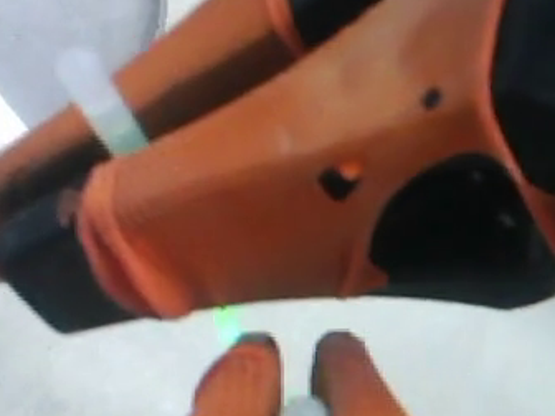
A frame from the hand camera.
Input: So how far away from us is the spot at pixel x=142, y=340 in this picture? Measure in cm.
Output: around 36.2 cm
Input: depth from camera for the spot at pixel x=460, y=362
Measure in cm.
Output: around 39.9 cm
Input: Is the gap between the camera and the spot at pixel x=56, y=355 smaller than 85 cm? True or false?
Output: true
Input: i need the depth for the spot at pixel x=270, y=411
Measure in cm.
Output: around 9.2 cm
Input: what is distance of the spot at pixel x=139, y=340 to the camera
Measure in cm.
Output: around 36.2 cm
Input: Looking at this photo, what's the depth of the spot at pixel x=275, y=311? Measure in cm.
Output: around 38.7 cm
Input: If I drew a straight line from the spot at pixel x=56, y=355 to the spot at pixel x=142, y=340, how long would it be? Measure in cm.
Output: around 3.6 cm
Input: The spot at pixel x=86, y=349 is how far from the camera? Measure in cm.
Output: around 35.4 cm
